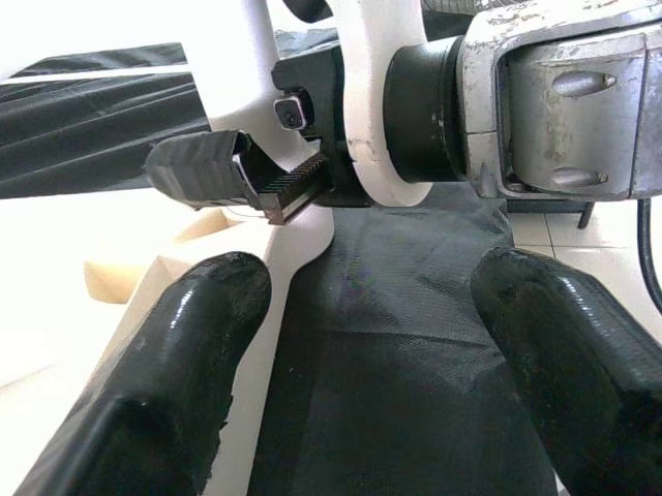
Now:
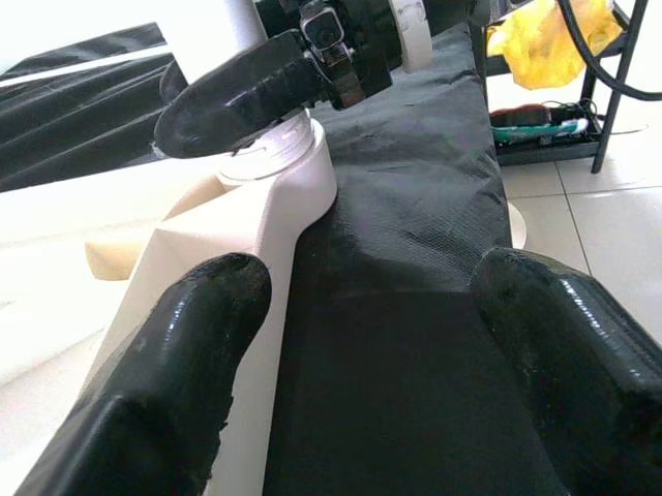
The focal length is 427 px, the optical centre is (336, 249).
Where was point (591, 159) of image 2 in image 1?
[578, 215]
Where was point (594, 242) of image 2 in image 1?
hidden
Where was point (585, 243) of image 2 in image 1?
hidden
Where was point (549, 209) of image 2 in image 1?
hidden
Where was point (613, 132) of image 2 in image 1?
hidden
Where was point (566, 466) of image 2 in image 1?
on the gripper
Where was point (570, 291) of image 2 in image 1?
on the gripper
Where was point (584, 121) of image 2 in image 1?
hidden
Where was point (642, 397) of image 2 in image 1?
on the gripper
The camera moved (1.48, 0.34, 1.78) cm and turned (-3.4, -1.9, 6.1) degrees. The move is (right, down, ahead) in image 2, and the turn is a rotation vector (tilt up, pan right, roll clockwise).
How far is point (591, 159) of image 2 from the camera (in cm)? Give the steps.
In image 1: (578, 215)
Lens distortion: small
Without the rotation = (578, 215) rotated by (3.4, 1.9, -6.1) degrees = (593, 161)
Shift in x = 593 - 591 = 2 px, too small to triangulate
Depth by eye ≈ 99.7 cm
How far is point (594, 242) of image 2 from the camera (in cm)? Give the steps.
In image 1: hidden, so can't triangulate
Depth by eye ≈ 87.1 cm
